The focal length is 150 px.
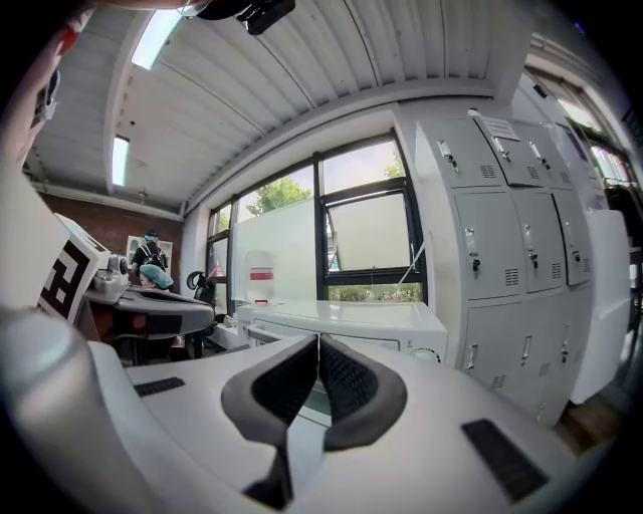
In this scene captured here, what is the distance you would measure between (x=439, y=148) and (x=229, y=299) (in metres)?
2.86

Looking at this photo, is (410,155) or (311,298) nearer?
(410,155)

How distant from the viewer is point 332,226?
1571 mm

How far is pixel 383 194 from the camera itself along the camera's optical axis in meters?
1.31

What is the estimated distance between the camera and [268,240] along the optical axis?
187.1 centimetres

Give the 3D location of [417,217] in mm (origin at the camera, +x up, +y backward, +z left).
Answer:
(348, -1092, -786)

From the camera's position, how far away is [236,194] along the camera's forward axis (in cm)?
231.9

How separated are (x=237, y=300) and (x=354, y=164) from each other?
2.44 metres

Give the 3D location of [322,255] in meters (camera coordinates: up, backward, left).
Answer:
(0.042, -1.444, -0.012)

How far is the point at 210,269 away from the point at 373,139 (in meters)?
3.34

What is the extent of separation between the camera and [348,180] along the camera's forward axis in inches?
58.46

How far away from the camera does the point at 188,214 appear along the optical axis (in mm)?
2715

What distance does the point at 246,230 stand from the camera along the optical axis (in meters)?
2.11

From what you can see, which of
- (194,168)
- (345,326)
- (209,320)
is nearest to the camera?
(209,320)

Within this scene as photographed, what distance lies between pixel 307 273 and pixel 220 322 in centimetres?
168.4

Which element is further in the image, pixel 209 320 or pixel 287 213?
pixel 287 213

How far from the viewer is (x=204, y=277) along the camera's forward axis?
3.712 feet

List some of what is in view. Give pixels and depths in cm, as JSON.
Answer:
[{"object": "toaster oven", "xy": [354, 316], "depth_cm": 29.8}]
